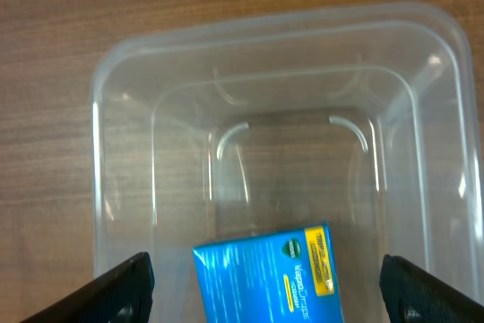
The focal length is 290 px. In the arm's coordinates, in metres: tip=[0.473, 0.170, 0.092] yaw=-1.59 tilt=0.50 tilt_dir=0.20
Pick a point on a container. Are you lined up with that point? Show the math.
Container: pixel (286, 121)
Going straight down, the gripper lands at: (292, 219)
Gap right in the picture ≈ -0.004 m
Gap up in the picture ≈ 0.068 m
Picture right, in the arm's axes = (cos(yaw), sin(yaw)) = (cos(-1.59), sin(-1.59)) = (-0.019, -1.000)
Picture up, in the arm's axes = (-sin(yaw), cos(yaw)) = (1.000, -0.019)
Move = gap right * picture right + gap up * picture up = -0.004 * (-0.019, -1.000) + 0.068 * (1.000, -0.019) = (0.068, 0.003) m
Goal = tip + move = (0.473, 0.170) + (0.068, 0.003) = (0.541, 0.173) m
Length of the move = sqrt(0.068^2 + 0.003^2) = 0.068 m
Lined up (within 0.02 m)? 0.068 >= 0.02, so no
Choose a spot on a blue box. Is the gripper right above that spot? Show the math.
Blue box: pixel (268, 274)
Going straight down, the gripper lands at: (292, 219)
Gap right in the picture ≈ -0.012 m
Gap up in the picture ≈ -0.024 m
Picture right, in the arm's axes = (cos(yaw), sin(yaw)) = (cos(-1.59), sin(-1.59)) = (-0.019, -1.000)
Picture up, in the arm's axes = (-sin(yaw), cos(yaw)) = (1.000, -0.019)
Move = gap right * picture right + gap up * picture up = -0.012 * (-0.019, -1.000) + (-0.024) * (1.000, -0.019) = (-0.024, 0.012) m
Goal = tip + move = (0.473, 0.170) + (-0.024, 0.012) = (0.449, 0.182) m
Length of the move = sqrt((-0.024)^2 + 0.012^2) = 0.027 m
Lined up (within 0.02 m)? 0.027 >= 0.02, so no
